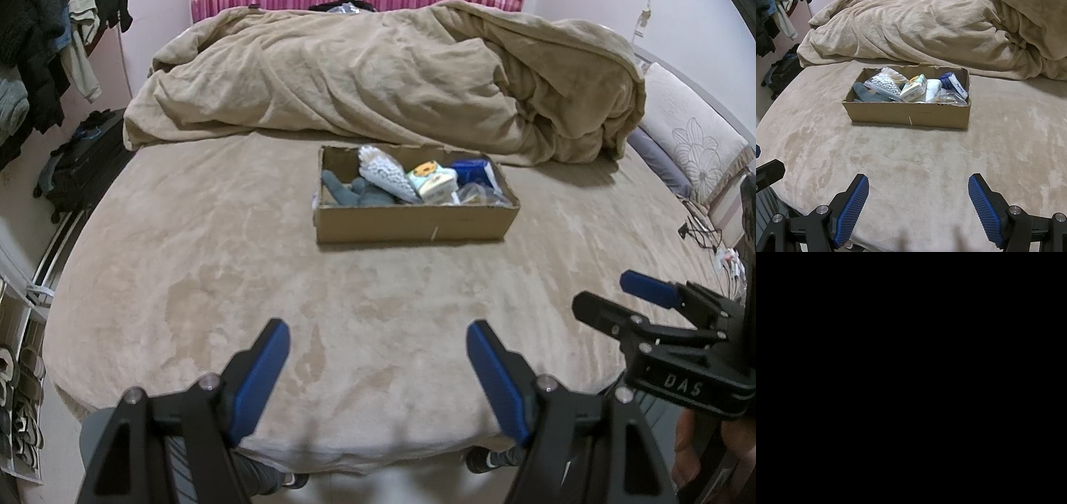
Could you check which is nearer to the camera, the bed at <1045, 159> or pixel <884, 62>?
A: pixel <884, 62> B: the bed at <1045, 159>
B
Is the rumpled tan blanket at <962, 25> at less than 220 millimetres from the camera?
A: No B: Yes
A
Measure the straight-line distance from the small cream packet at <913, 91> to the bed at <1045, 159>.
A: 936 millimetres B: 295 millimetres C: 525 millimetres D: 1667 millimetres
B
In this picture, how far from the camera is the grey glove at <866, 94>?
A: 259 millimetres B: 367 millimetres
B
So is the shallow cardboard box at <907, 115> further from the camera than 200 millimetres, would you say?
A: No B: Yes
B
